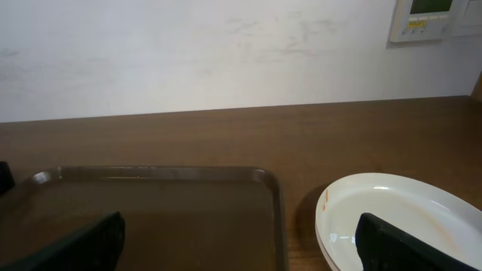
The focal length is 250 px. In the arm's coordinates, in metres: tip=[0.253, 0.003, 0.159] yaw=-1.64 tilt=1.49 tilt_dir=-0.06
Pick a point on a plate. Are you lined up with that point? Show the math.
Plate: at (414, 205)
Where the gripper would land if it went straight down: below the picture
Offset right in the picture: about 0.211 m
Offset up in the picture: about 0.160 m
Picture right, in the arm's axes = (cos(yaw), sin(yaw)) = (cos(-1.64), sin(-1.64)) = (-0.069, -0.998)
Picture up, in the arm's axes = (-sin(yaw), cos(yaw)) = (0.998, -0.069)
Move = offset right * picture right + offset up * picture up = 0.211 * (-0.069, -0.998) + 0.160 * (0.998, -0.069) = (0.145, -0.222) m
Goal = tip + move = (0.253, 0.003) + (0.145, -0.222) = (0.398, -0.219) m
Length of the move = sqrt(0.145^2 + (-0.222)^2) = 0.265 m
Lined up (within 0.02 m)? 0.265 >= 0.02, so no
